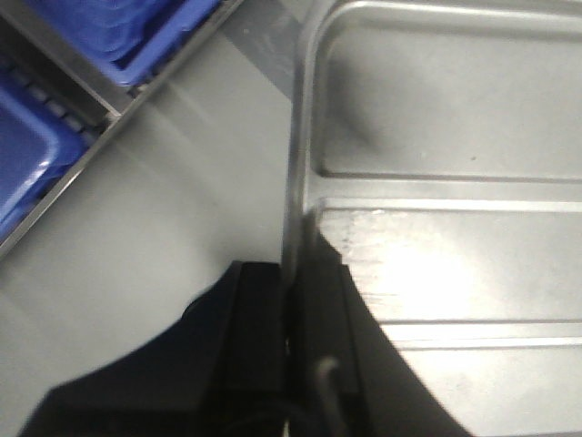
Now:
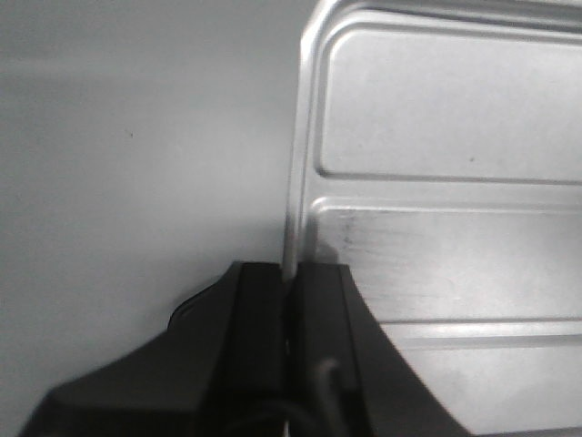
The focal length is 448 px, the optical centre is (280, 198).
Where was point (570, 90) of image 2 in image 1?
[578, 89]
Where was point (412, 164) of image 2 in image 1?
[416, 163]
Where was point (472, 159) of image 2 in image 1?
[477, 159]
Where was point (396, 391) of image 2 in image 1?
on the gripper
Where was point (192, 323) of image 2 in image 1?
on the gripper
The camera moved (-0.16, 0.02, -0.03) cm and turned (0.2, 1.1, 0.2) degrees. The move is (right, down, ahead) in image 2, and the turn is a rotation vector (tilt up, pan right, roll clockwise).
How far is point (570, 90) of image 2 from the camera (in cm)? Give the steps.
In image 1: (578, 89)
Lens distortion: small
Corrected for the turn = (578, 89) rotated by (-0.2, -1.1, -0.2) degrees = (565, 91)
Disparity in x = 565 - 570 = -5 px, too small to triangulate
Depth ≈ 13.0 cm
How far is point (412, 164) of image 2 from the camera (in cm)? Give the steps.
In image 1: (416, 163)
Lens distortion: small
Corrected for the turn = (416, 163) rotated by (-0.2, -1.1, -0.2) degrees = (407, 164)
Disparity in x = 407 - 412 = -5 px, too small to triangulate
Depth ≈ 12.8 cm
